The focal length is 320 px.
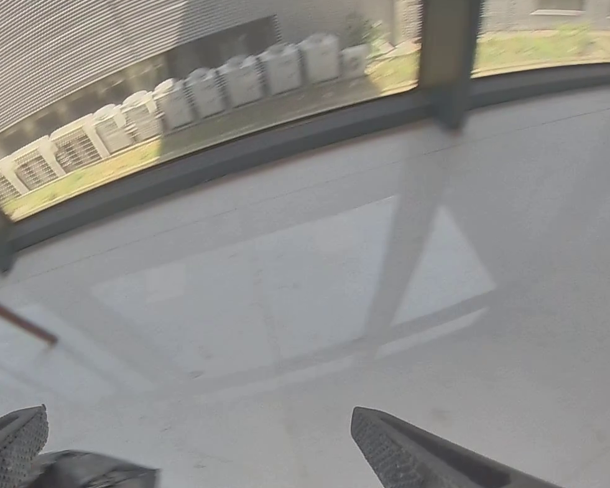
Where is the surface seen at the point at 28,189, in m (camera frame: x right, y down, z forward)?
(-0.839, -0.185, 0.750)

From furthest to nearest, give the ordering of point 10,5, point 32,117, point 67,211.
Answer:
point 67,211
point 32,117
point 10,5

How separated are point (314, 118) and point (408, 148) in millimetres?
282

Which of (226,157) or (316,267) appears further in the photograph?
(226,157)

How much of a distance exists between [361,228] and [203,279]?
379 millimetres

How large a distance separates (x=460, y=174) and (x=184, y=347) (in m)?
0.80

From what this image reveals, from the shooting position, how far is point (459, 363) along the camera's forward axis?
1.879 ft

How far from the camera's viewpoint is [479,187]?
816 mm

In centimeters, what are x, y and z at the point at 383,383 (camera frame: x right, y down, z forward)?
(14.8, 23.9, 56.0)

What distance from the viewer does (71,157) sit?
2.466 ft

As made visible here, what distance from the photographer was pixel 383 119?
0.95 metres

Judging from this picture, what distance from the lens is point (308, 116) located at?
0.95 m

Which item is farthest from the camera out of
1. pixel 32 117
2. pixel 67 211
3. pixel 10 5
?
pixel 67 211

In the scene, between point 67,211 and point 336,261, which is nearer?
point 336,261

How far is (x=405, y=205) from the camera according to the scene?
797 millimetres

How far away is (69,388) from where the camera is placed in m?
0.54

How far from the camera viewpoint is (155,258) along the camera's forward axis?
74.9 centimetres

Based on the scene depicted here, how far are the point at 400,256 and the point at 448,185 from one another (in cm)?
26.0

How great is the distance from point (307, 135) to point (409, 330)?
572 millimetres

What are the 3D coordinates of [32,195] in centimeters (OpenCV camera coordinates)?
(-83.9, -16.9, 77.0)

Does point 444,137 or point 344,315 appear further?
point 444,137

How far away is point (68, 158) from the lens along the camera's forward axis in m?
0.75

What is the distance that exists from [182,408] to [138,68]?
785mm
